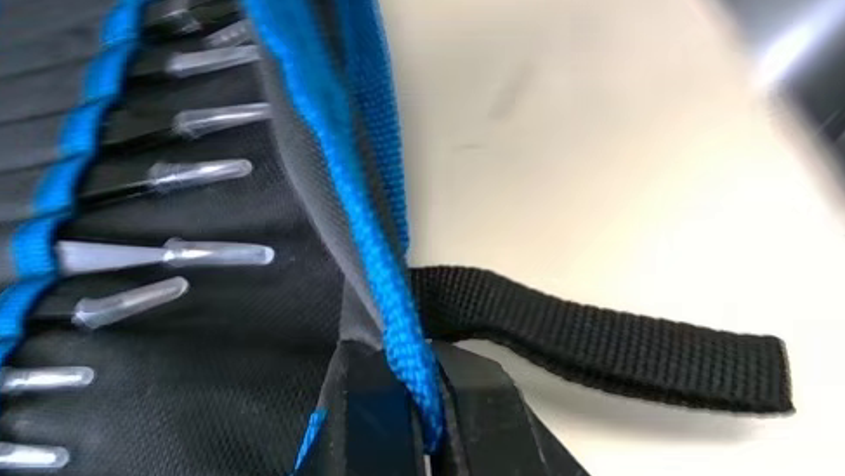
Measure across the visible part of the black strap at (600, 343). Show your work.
Actual size ~ 1.2 cm
Endpoints: (591, 386), (608, 312)
Size in pixels = sqrt((608 - 591)**2 + (386 - 312)**2) = 76 px
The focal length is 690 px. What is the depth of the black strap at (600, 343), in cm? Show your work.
Distance from the camera = focal length * actual size / size in pixels = 690 * 1.2 / 76 = 10.9 cm
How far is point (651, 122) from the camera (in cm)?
13.2
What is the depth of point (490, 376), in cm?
8.0
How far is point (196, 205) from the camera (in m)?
0.154
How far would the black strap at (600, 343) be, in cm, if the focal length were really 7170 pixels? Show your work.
Distance from the camera = focal length * actual size / size in pixels = 7170 * 1.2 / 76 = 113.2 cm
